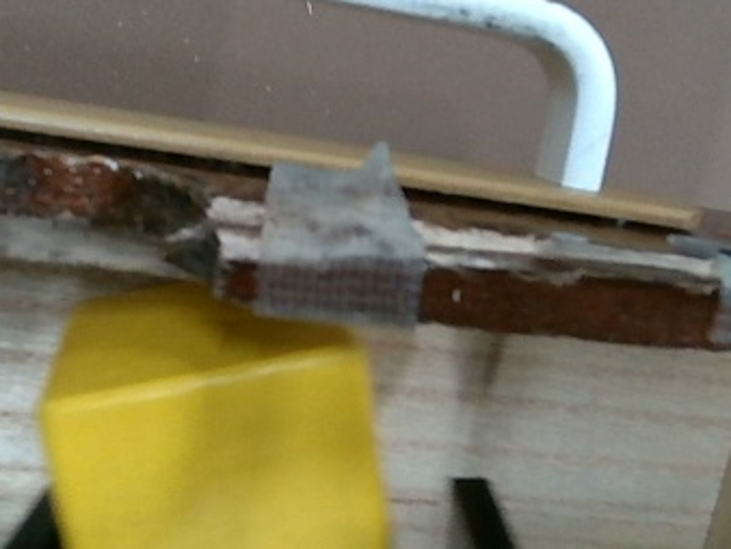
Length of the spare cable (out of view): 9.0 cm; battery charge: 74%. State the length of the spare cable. 9.0 cm
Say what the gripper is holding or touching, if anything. It is unclear whether the dark gripper tips at the bottom edge are touching anything, though a yellow block sits between them.
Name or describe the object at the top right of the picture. It is a white bent bar that looks like a handle.
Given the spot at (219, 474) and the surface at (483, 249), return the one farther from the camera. spot at (219, 474)
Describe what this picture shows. A yellow block sits on a pale wood-grain surface beside a worn reddish-brown strip patched with grey tape, with a white bent bar above it and dark gripper tips at the bottom edge.
